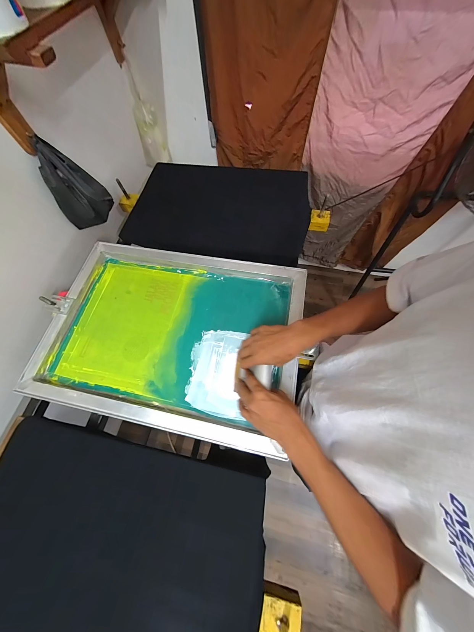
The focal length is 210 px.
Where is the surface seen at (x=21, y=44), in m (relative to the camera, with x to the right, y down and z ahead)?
(-0.368, -0.463, 0.364)

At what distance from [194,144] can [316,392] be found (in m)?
1.206

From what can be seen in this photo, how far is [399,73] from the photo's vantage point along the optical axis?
660 mm

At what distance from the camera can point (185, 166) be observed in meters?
0.827

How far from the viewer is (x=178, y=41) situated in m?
0.718

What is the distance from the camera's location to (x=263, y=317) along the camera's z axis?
0.584m

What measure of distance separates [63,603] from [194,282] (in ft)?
2.300

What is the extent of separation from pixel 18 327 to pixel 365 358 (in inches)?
39.89

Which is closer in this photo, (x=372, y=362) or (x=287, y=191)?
(x=372, y=362)

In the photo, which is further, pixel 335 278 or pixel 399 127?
pixel 335 278

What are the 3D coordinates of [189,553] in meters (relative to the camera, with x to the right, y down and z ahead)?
(-0.094, 0.470, 0.422)

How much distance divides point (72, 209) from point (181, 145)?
66.0 cm

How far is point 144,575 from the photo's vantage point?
397mm

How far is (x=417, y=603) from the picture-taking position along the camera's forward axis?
20.5cm

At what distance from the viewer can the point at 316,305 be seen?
148.8 centimetres

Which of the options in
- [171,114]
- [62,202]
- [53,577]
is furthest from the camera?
[171,114]

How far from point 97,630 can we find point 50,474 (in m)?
0.280

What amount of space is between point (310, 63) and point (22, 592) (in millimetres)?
1489

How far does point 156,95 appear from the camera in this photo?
868 mm

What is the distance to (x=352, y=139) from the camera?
83.3cm

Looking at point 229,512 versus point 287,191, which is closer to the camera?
point 229,512

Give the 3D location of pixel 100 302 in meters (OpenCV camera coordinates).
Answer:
(-0.402, -0.039, 0.627)

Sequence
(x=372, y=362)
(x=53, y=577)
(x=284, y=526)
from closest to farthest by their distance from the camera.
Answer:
(x=372, y=362) < (x=53, y=577) < (x=284, y=526)
